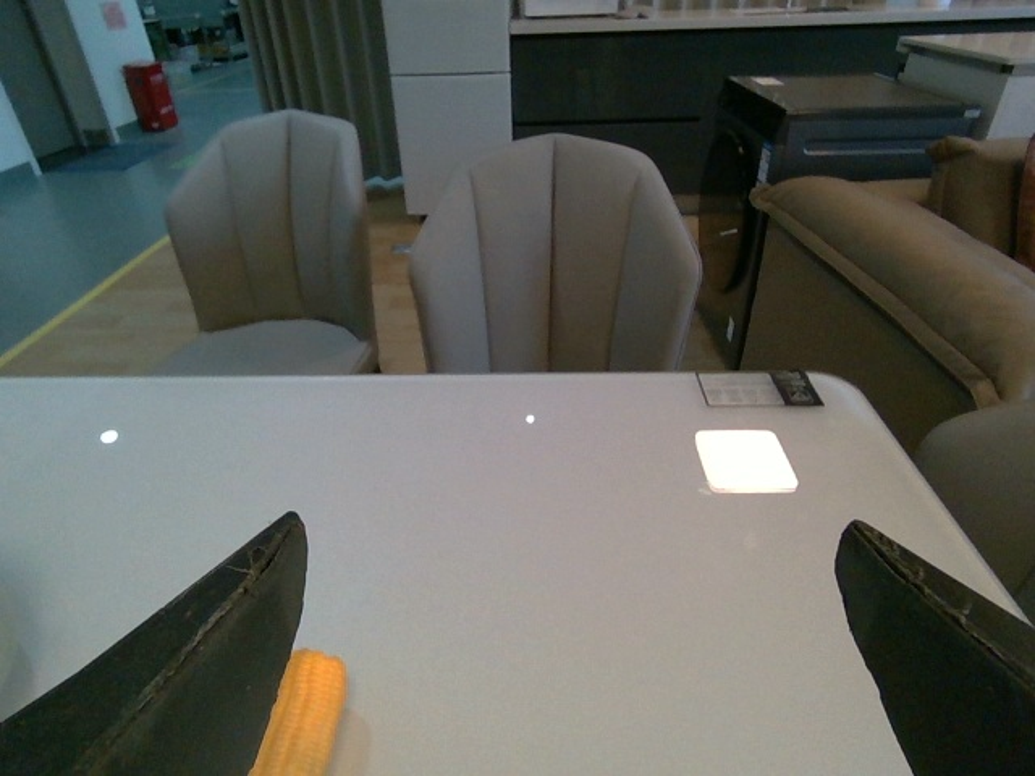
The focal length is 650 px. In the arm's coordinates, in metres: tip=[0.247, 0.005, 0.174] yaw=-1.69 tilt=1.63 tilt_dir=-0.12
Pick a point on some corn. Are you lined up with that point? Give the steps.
Corn: at (311, 695)
Where the gripper would land, going straight down: below the picture
Gap right in the picture ≈ -0.144 m
Gap up in the picture ≈ 0.186 m
Picture right, in the arm's axes = (cos(yaw), sin(yaw)) = (cos(-1.69), sin(-1.69)) = (-0.119, -0.993)
Picture up, in the arm's axes = (-sin(yaw), cos(yaw)) = (0.993, -0.119)
Move = gap right × picture right + gap up × picture up = -0.144 × (-0.119, -0.993) + 0.186 × (0.993, -0.119) = (0.202, 0.121) m
Goal = tip + move = (0.247, 0.005) + (0.202, 0.121) = (0.449, 0.126) m
Distance to move = √(0.202² + 0.121²) = 0.235 m
Lined up (within 0.02 m)? 0.235 ≥ 0.02, so no
